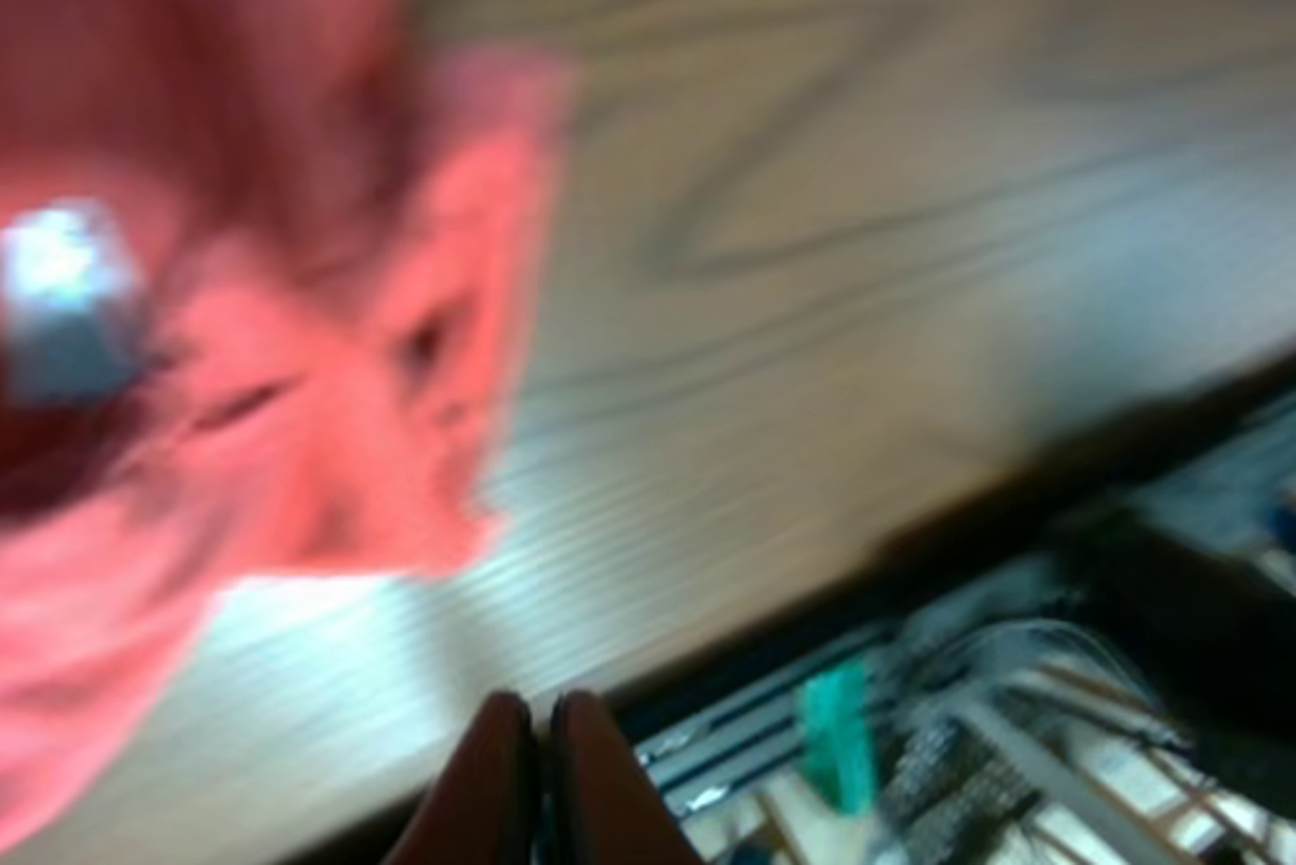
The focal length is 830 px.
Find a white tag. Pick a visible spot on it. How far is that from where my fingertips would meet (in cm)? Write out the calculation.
Where the fingertips would meet: pixel (536, 732), depth ~ 9.5 cm
White tag: pixel (67, 277), depth ~ 14.0 cm
Forward = object depth - fingertip depth = 14.0 - 9.5 = 4.5 cm
Right of the fingertips ~ -8.1 cm
Down from the fingertips ~ -6.2 cm
Straight-line distance = sqrt(forward**2 + right**2 + down**2) = sqrt(4.5**2 + (-8.1)**2 + (-6.2)**2) = 11.1 cm
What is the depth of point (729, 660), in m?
0.314
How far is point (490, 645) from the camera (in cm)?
27.2
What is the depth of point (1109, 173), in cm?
29.2
